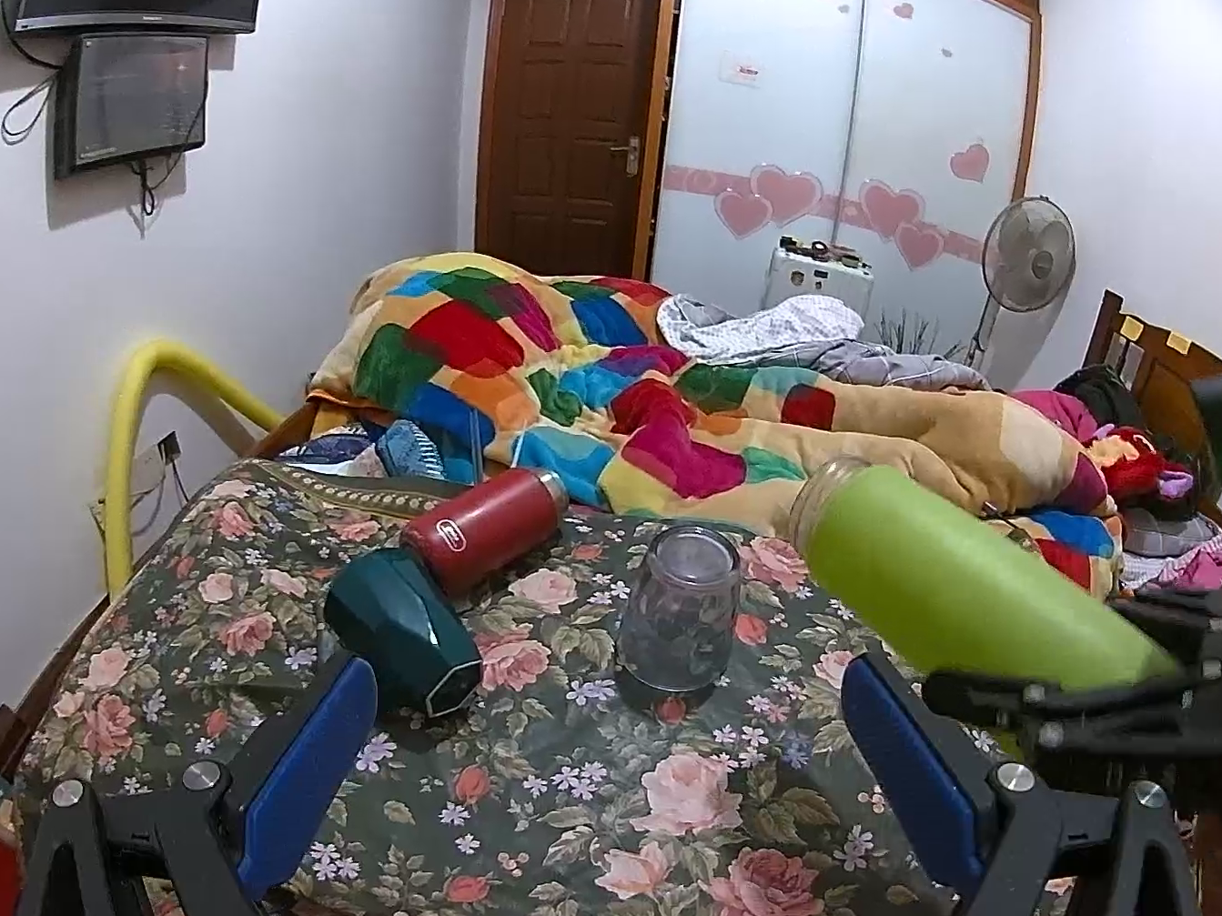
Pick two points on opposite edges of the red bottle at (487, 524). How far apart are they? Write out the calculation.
True span: about 6.0 cm
Edge pixels: (465, 490), (512, 562)
Apparent span = sqrt((512 - 465)^2 + (562 - 490)^2) = 86 px
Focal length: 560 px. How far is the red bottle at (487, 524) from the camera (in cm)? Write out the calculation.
Depth = focal length * true span / apparent span = 560 * 6.0 / 86 = 39.1 cm
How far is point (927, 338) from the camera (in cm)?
201.7
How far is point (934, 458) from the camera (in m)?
0.69
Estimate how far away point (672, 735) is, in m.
0.31
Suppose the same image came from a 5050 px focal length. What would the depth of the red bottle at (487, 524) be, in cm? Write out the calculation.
Depth = focal length * true span / apparent span = 5050 * 6.0 / 86 = 352.3 cm
